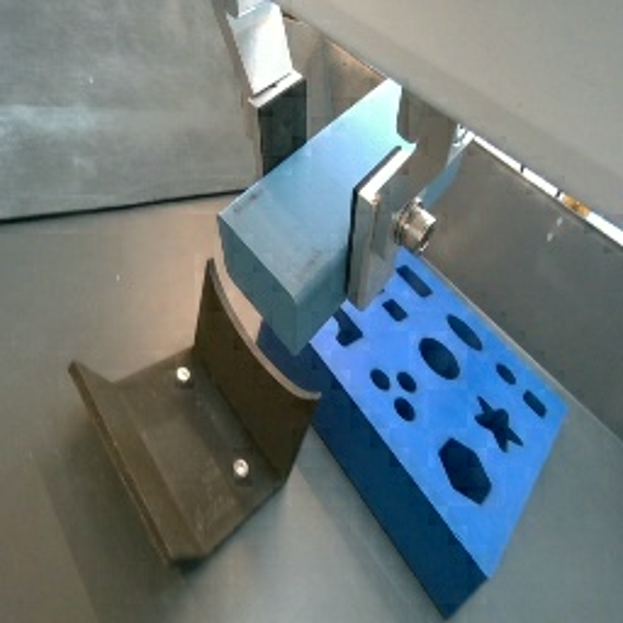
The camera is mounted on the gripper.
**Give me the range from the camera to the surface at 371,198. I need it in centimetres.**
10.9 centimetres

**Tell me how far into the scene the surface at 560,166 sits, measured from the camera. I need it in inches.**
2.4 inches

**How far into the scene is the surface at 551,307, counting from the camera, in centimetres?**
52.2 centimetres

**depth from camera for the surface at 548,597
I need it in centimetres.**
30.4 centimetres

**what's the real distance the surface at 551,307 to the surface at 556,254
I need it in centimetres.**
5.6 centimetres

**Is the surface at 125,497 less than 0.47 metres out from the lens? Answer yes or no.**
yes

